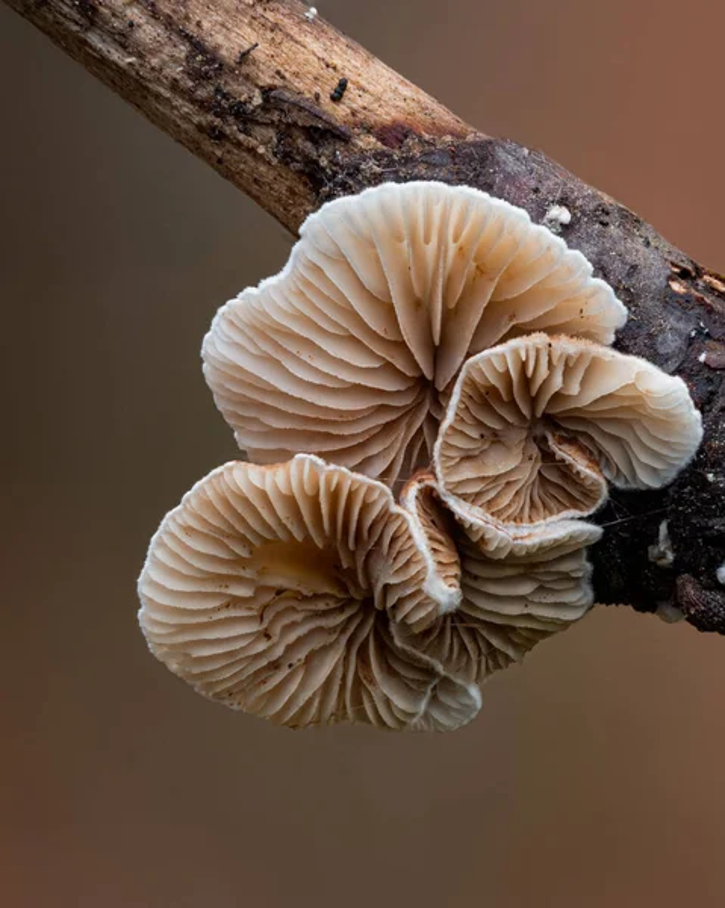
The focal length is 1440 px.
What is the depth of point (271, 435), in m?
0.07
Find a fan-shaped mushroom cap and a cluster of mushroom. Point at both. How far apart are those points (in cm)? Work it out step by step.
Fan-shaped mushroom cap: at (391, 323), depth ≈ 6.4 cm
Cluster of mushroom: at (403, 465), depth ≈ 6.9 cm
Offset across the image ≈ 0.6 cm
Depth offset = 6.9 − 6.4 = 0.5 cm
Total distance = √(offset across the image² + depth offset²) = √(0.6² + 0.5²) = 0.8 cm
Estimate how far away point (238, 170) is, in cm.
7.2
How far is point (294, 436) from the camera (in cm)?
6.7
